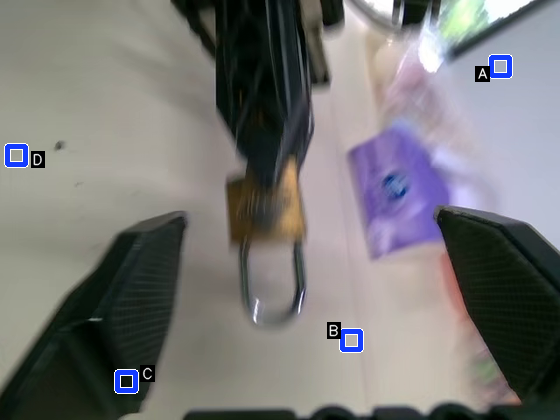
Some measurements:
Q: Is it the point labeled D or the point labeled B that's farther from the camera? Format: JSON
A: {"answer": "point labeled B"}
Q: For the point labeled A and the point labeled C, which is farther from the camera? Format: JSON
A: {"answer": "point labeled A"}
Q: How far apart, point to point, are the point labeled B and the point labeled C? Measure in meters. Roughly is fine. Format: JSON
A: {"answer_m": 0.24}
